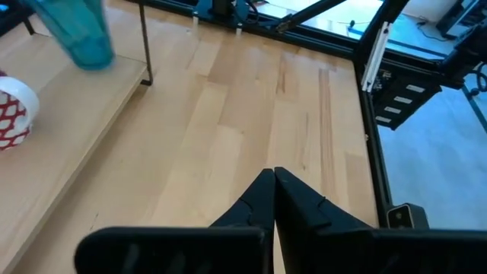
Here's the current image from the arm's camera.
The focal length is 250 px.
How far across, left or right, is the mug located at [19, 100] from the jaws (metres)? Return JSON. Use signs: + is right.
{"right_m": -0.238}
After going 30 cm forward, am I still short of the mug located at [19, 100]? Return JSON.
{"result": false}
